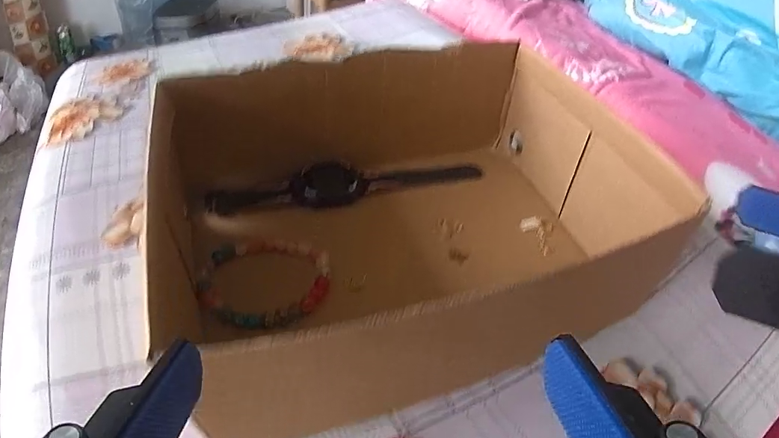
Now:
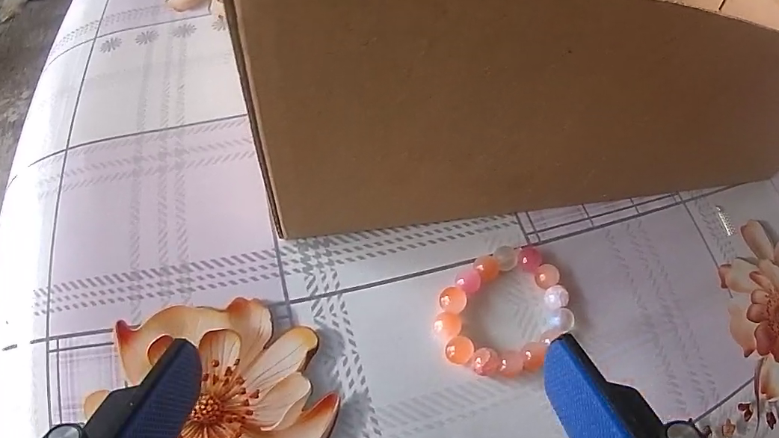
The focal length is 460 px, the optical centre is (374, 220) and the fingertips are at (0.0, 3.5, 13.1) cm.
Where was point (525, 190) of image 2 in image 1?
[395, 393]
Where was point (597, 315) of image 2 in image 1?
out of view
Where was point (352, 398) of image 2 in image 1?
out of view
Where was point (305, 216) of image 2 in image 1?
out of view
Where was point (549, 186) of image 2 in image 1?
[416, 386]
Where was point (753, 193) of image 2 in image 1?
[617, 332]
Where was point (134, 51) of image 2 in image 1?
[84, 291]
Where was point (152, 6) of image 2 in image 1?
[91, 240]
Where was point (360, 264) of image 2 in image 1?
out of view
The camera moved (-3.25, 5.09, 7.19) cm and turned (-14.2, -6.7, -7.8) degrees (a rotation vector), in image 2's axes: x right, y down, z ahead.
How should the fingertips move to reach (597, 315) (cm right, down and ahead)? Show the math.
In image 1: out of view, so can't triangulate
Depth ≈ 16.7 cm
Right of the camera ≈ 9.0 cm
Down from the camera ≈ 3.8 cm
Offset = (right, down, depth) - fingertips = (9.0, 3.8, 16.7) - (0.0, 3.5, 13.1) = (9.0, 0.3, 3.6) cm
Between the fingers? no
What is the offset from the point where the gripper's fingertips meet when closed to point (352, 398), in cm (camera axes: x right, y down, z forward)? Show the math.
In image 1: out of view, so can't triangulate
Depth ≈ 14.8 cm
Right of the camera ≈ -0.8 cm
Down from the camera ≈ 6.0 cm
Offset = (right, down, depth) - fingertips = (-0.8, 6.0, 14.8) - (0.0, 3.5, 13.1) = (-0.8, 2.5, 1.7) cm
Between the fingers? no
